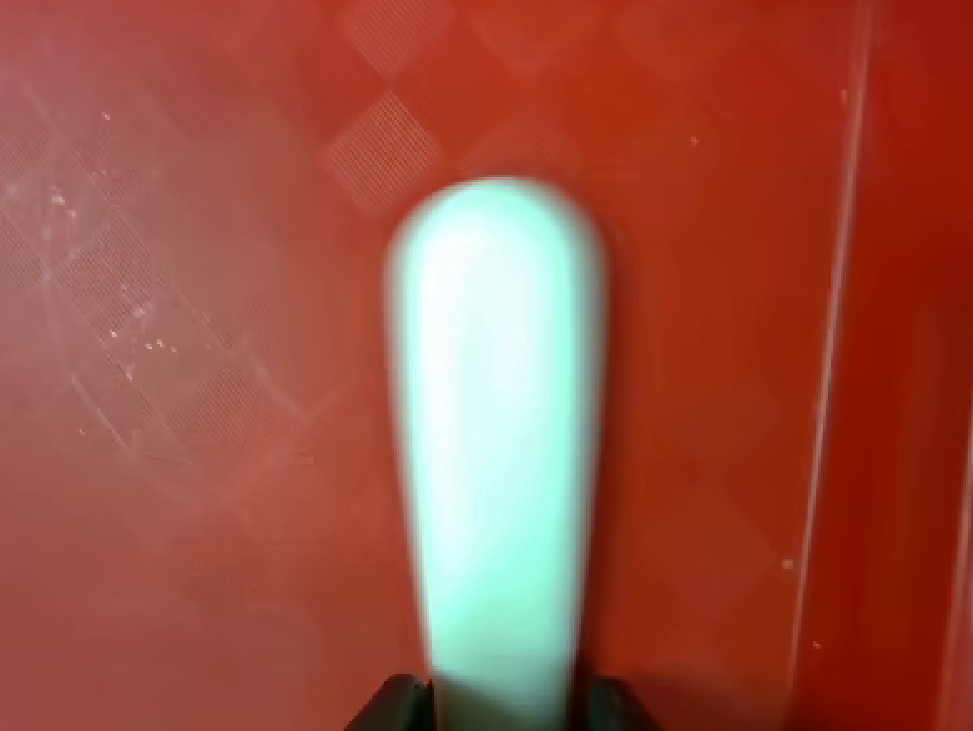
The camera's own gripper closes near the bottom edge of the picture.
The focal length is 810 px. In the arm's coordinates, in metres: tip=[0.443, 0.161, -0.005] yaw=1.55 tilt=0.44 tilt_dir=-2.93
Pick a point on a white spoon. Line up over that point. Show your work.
White spoon: pixel (497, 315)
Going straight down, the gripper lands at: (503, 709)
Offset right in the picture ≈ -0.001 m
Offset up in the picture ≈ 0.047 m
Picture right, in the arm's axes = (cos(yaw), sin(yaw)) = (cos(1.55), sin(1.55)) = (0.021, 1.000)
Picture up, in the arm's axes = (-sin(yaw), cos(yaw)) = (-1.000, 0.021)
Move = offset right × picture right + offset up × picture up = -0.001 × (0.021, 1.000) + 0.047 × (-1.000, 0.021) = (-0.047, 0.000) m
Goal = tip + move = (0.443, 0.161) + (-0.047, 0.000) = (0.396, 0.161) m
Distance to move = √((-0.047)² + 0.000²) = 0.047 m
Lined up to begin with (within 0.02 m)? 0.047 ≥ 0.02, so no
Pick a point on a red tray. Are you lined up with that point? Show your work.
Red tray: pixel (71, 170)
Going straight down, the gripper lands at: (503, 709)
Offset right in the picture ≈ -0.059 m
Offset up in the picture ≈ 0.068 m
Picture right, in the arm's axes = (cos(yaw), sin(yaw)) = (cos(1.55), sin(1.55)) = (0.021, 1.000)
Picture up, in the arm's axes = (-sin(yaw), cos(yaw)) = (-1.000, 0.021)
Move = offset right × picture right + offset up × picture up = -0.059 × (0.021, 1.000) + 0.068 × (-1.000, 0.021) = (-0.069, -0.058) m
Goal = tip + move = (0.443, 0.161) + (-0.069, -0.058) = (0.374, 0.103) m
Distance to move = √((-0.069)² + (-0.058)²) = 0.090 m
Lined up (within 0.02 m)? 0.090 ≥ 0.02, so no
